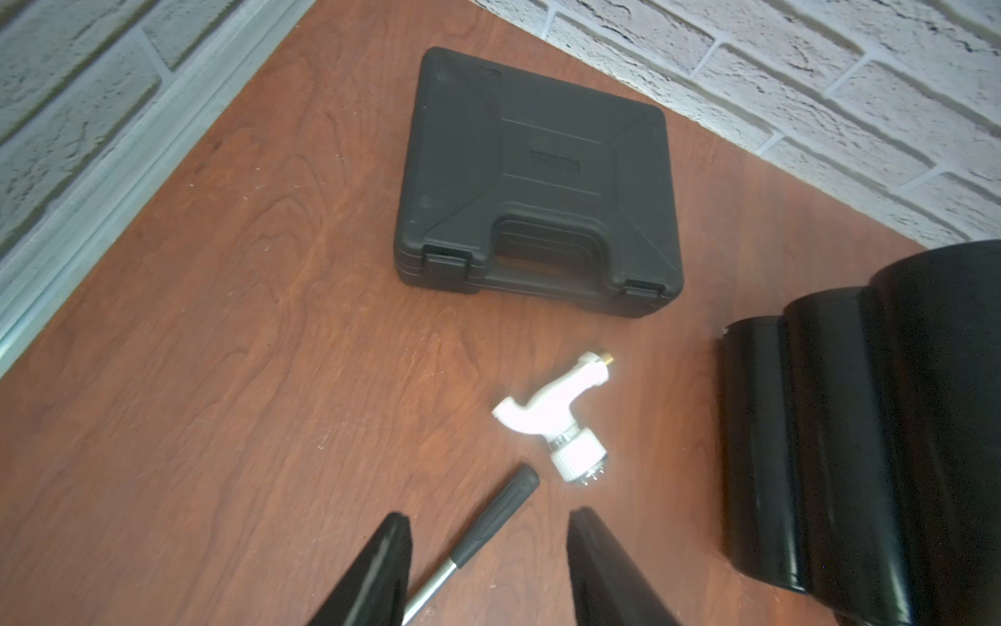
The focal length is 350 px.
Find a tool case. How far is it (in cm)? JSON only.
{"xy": [537, 199], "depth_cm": 27.1}
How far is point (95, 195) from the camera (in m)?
0.285
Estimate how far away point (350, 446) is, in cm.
25.4
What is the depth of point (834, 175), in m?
0.461
